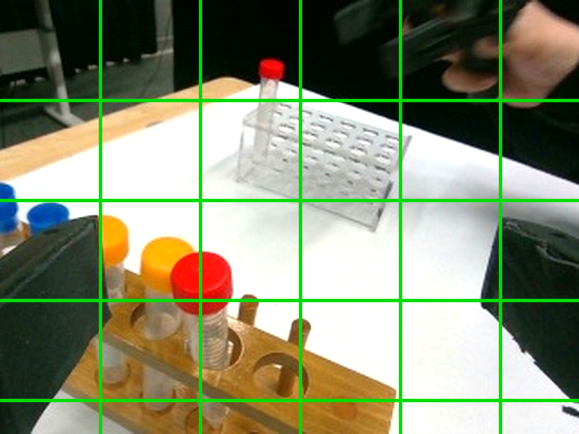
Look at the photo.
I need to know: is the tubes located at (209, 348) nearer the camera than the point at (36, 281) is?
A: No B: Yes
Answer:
A: No
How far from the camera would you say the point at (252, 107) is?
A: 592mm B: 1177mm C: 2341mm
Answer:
A: 592mm
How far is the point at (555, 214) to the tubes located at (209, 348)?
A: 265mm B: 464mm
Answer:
B: 464mm
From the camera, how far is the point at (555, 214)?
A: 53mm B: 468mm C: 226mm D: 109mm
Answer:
B: 468mm
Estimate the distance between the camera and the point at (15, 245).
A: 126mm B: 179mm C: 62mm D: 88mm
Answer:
B: 179mm
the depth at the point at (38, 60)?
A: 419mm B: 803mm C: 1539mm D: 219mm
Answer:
C: 1539mm
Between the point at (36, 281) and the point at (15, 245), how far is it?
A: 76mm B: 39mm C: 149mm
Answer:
C: 149mm
